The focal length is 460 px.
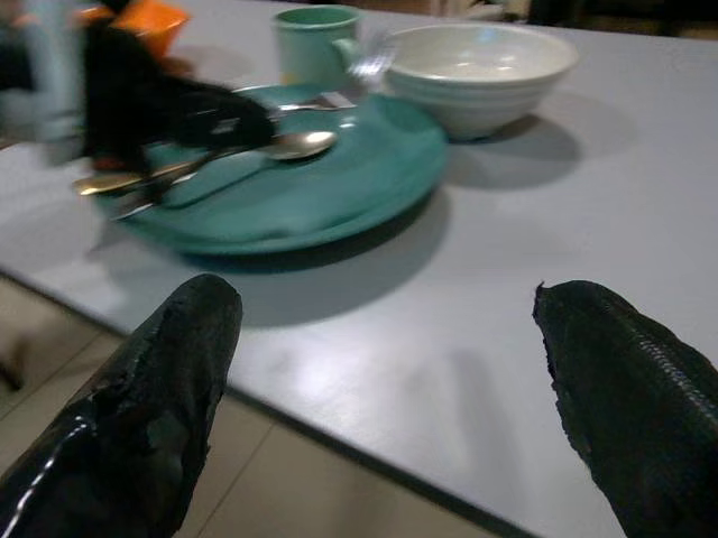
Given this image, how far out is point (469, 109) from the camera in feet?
1.019

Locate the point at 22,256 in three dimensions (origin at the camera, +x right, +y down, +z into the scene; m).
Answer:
(-0.193, -0.005, 0.262)

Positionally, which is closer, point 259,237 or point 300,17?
point 259,237

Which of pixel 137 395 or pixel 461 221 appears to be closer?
pixel 137 395

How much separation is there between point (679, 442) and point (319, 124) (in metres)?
0.327

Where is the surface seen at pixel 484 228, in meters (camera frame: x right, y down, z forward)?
(0.074, -0.021, 0.267)

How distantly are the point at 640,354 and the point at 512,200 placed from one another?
9.07 inches

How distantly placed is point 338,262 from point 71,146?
0.136 meters

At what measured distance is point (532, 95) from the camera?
306 millimetres

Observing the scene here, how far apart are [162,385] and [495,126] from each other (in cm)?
32.0

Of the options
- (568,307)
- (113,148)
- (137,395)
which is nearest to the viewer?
(137,395)

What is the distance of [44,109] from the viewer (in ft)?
0.611

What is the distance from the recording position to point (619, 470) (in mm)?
72

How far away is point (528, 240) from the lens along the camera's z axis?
257 mm

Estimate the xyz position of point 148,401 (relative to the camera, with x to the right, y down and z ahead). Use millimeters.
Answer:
(-29, 19, 62)

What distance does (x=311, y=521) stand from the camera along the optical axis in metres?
0.775

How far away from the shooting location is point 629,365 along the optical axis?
0.071m

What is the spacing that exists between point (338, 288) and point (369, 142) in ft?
0.447

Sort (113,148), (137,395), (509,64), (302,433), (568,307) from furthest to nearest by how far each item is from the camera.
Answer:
(509,64)
(113,148)
(302,433)
(568,307)
(137,395)

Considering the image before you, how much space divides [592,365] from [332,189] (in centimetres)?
23.3

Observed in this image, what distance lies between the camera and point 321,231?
235 millimetres

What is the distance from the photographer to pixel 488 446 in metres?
0.169

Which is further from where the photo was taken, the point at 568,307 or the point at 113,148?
the point at 113,148
